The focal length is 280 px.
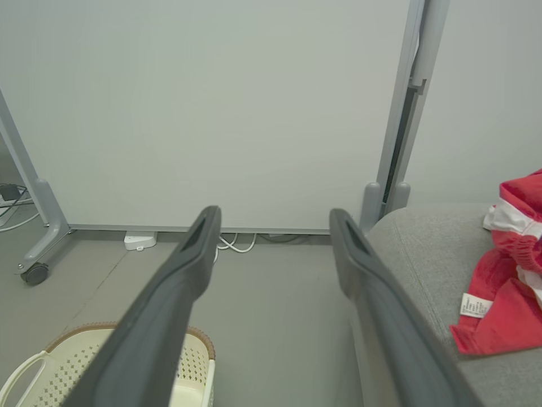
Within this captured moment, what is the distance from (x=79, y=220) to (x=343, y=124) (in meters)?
0.843

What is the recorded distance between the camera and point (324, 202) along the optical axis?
77.6cm

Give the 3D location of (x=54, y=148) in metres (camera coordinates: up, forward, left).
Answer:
(0.149, 0.741, 0.584)

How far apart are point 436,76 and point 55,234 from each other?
43.85 inches

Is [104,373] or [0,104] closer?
[104,373]

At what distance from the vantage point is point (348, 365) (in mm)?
570

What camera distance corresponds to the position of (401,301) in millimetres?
68

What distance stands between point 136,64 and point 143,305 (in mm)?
697

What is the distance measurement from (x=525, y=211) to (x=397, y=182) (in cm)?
48.4

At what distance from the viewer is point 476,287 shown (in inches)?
10.90

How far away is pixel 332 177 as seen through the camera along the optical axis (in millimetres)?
734

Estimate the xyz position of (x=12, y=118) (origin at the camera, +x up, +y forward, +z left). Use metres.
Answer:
(0.221, 0.703, 0.673)

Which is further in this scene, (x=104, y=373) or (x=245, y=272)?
(x=245, y=272)

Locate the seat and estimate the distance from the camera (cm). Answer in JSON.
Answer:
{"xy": [426, 255], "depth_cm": 35.0}

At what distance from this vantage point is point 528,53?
0.537 metres

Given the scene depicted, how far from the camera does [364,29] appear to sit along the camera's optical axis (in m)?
0.550

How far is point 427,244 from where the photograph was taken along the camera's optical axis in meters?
0.365

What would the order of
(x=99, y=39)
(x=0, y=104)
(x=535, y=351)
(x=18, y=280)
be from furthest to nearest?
(x=18, y=280), (x=0, y=104), (x=99, y=39), (x=535, y=351)
